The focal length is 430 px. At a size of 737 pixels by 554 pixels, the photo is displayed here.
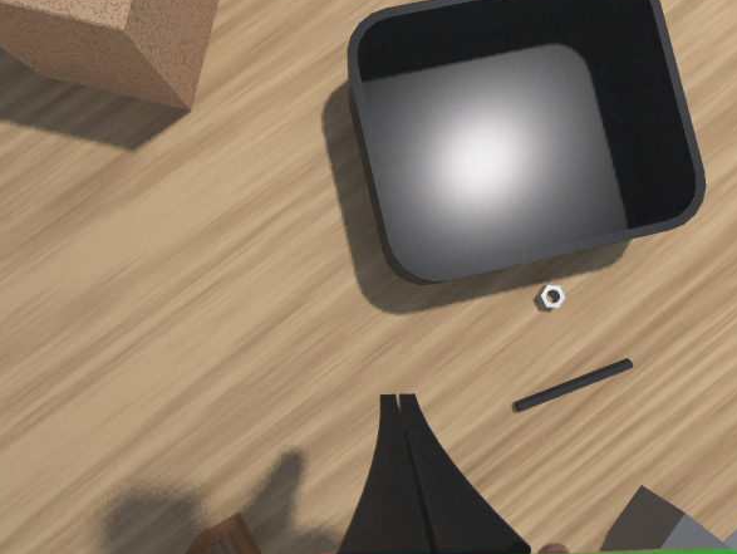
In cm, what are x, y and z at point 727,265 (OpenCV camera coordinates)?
(22.3, -0.7, 26.3)

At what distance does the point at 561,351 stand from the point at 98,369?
0.274 meters

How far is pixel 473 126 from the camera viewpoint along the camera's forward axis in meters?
0.260

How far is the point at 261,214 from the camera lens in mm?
256

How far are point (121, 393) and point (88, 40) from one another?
0.602 feet

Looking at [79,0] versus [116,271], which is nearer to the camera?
[79,0]

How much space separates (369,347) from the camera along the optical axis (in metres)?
0.253

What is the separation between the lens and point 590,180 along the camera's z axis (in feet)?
0.854

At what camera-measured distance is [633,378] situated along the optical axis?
0.256 m

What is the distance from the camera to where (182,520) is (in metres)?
0.243

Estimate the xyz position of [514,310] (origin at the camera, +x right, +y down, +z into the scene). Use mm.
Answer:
(88, 21, 257)

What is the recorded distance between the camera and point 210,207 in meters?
0.255

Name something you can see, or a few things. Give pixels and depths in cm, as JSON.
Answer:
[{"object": "block", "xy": [222, 548], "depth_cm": 21.7}, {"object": "tray", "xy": [520, 126], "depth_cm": 26.1}, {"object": "nut", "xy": [556, 294], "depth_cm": 25.5}, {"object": "box", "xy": [104, 33], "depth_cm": 18.9}]

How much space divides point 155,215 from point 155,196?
0.037 feet

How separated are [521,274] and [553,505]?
5.46 inches

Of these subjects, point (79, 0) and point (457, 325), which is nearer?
point (79, 0)

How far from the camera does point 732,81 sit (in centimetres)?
27.0
